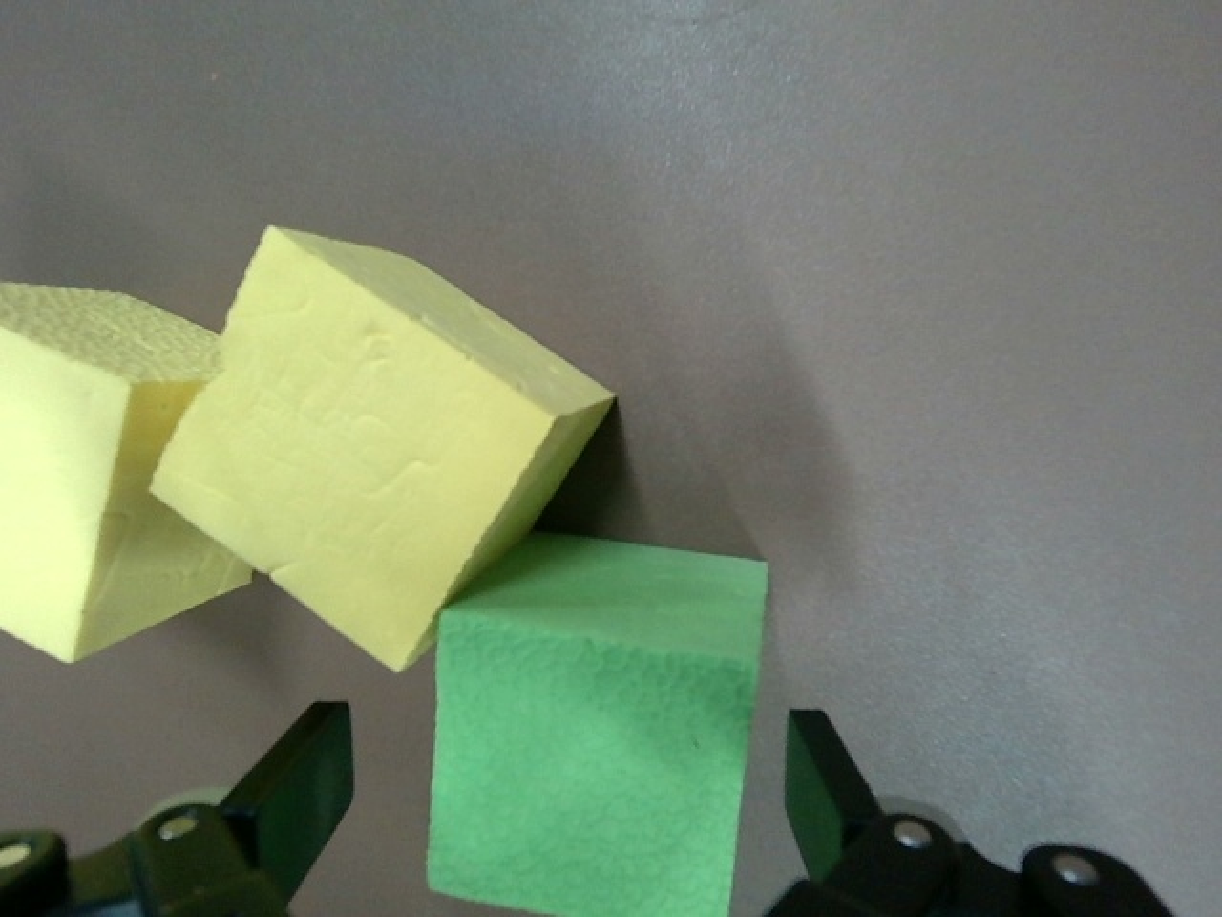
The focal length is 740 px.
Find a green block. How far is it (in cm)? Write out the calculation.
Position in the image: (600, 660)
Opposite edges: (437, 710), (746, 747)
Size in pixels = √((746 − 437)² + (747 − 710)²) = 311 px
Real size ≈ 5.8 cm
Depth = focal length × real size / size in pixels = 740 × 5.8 / 311 = 13.8 cm
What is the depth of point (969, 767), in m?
0.18
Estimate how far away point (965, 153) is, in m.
0.16
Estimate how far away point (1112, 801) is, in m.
0.18
